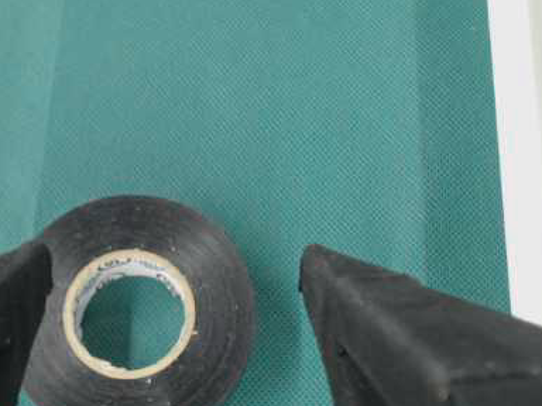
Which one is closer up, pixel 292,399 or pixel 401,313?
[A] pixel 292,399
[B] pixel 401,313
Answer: [B] pixel 401,313
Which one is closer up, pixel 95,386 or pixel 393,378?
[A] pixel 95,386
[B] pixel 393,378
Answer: [B] pixel 393,378
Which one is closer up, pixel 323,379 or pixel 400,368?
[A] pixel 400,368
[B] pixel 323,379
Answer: [A] pixel 400,368
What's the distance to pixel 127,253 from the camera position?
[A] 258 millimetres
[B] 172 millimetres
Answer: [A] 258 millimetres
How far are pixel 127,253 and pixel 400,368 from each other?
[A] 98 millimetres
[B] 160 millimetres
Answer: [B] 160 millimetres
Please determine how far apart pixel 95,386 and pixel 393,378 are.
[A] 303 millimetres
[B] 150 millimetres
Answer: [B] 150 millimetres
